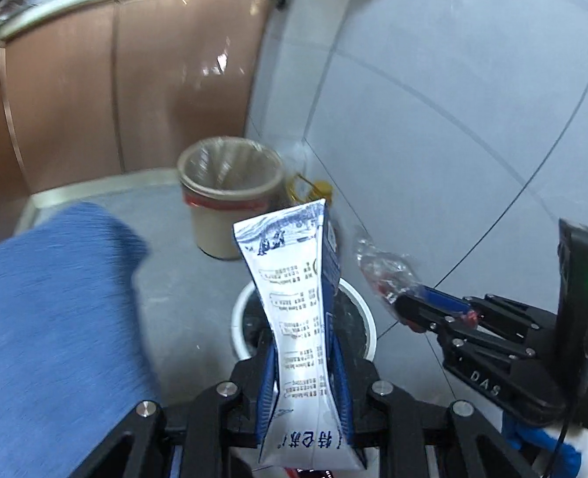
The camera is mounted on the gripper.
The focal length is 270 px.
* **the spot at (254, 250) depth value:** 131 millimetres
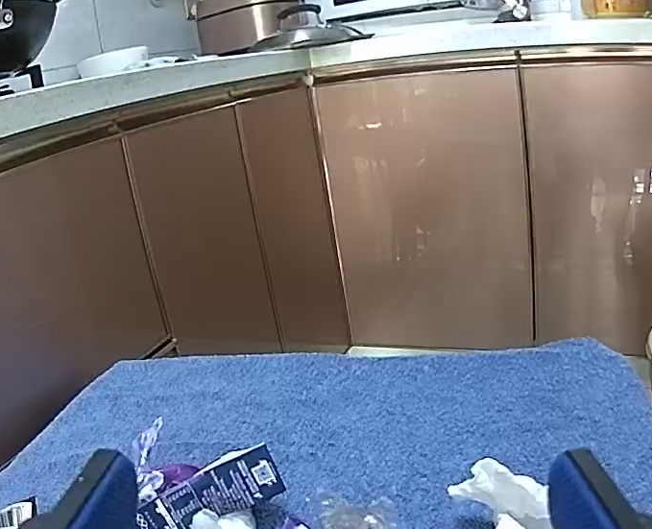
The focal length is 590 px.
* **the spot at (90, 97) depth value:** 677 millimetres
